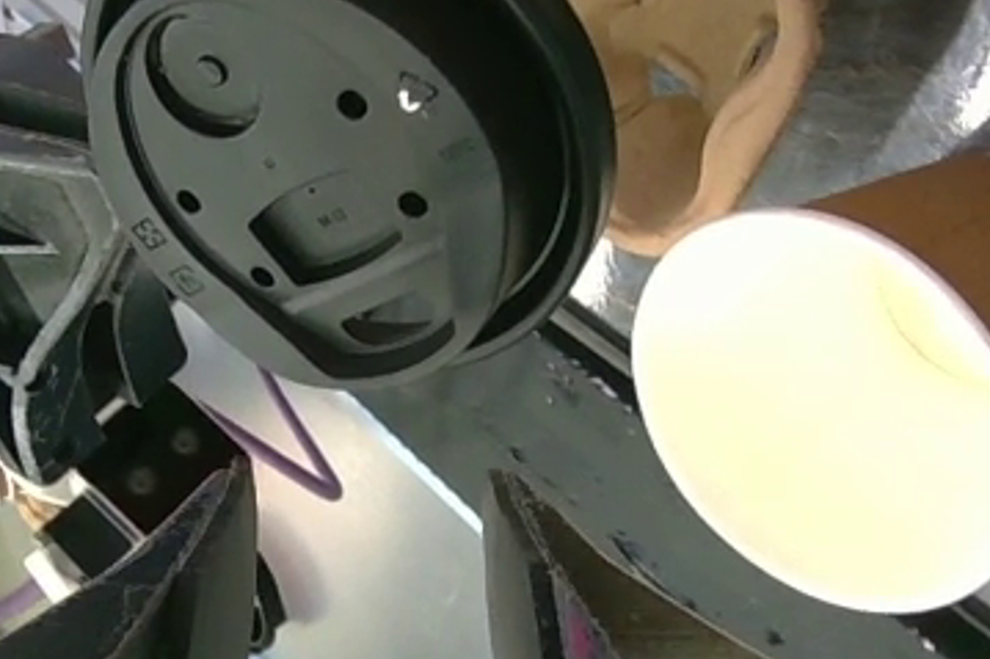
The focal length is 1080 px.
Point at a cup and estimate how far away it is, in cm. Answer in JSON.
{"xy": [870, 359], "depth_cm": 28.4}
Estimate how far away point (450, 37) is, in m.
0.139
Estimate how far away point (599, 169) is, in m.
0.155
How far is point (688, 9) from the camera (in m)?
0.310
